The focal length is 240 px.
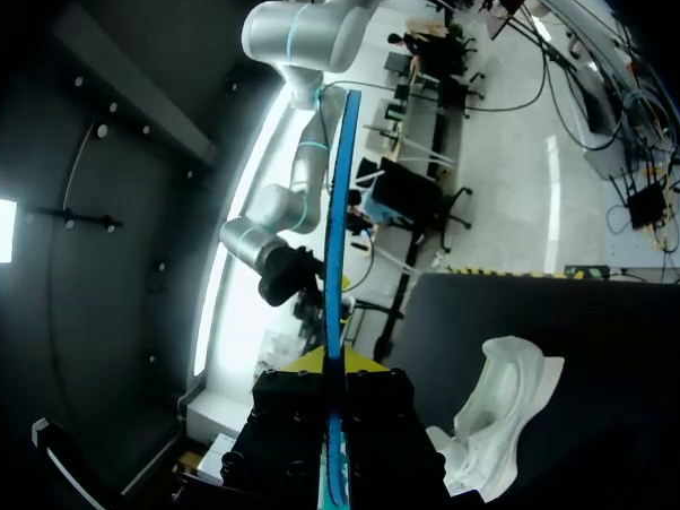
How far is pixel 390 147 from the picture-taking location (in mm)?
3074

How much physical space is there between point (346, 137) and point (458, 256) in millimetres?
2205

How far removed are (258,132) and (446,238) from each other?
259.7 cm

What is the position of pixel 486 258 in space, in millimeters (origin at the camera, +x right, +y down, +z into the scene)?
(1109, 23, 1566)

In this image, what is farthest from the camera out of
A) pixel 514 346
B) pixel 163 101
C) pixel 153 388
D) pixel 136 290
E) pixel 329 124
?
pixel 153 388

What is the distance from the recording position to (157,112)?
1.337 meters

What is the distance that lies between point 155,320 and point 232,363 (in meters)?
1.345

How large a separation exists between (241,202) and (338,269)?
3.031m

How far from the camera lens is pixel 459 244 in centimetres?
204.0

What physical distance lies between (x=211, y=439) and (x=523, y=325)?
13.485ft

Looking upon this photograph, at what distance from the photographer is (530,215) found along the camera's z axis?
113.9cm

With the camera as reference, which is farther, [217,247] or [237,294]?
[237,294]

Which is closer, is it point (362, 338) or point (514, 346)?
point (514, 346)

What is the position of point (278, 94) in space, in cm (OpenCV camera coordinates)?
(-83.3, -221.2, 266.5)

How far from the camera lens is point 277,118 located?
2867 millimetres

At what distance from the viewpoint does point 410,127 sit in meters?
3.104

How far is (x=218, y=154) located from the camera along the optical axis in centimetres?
269.9

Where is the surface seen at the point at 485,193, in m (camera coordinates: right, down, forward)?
(1.265, -0.532, 1.754)

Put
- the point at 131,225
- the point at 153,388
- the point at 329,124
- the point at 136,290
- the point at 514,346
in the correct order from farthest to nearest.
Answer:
the point at 153,388
the point at 136,290
the point at 131,225
the point at 329,124
the point at 514,346

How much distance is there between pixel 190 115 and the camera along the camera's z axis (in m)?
2.154

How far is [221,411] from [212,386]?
1.741 ft

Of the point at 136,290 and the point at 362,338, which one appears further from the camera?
the point at 362,338

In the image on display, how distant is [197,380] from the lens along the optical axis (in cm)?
295.9
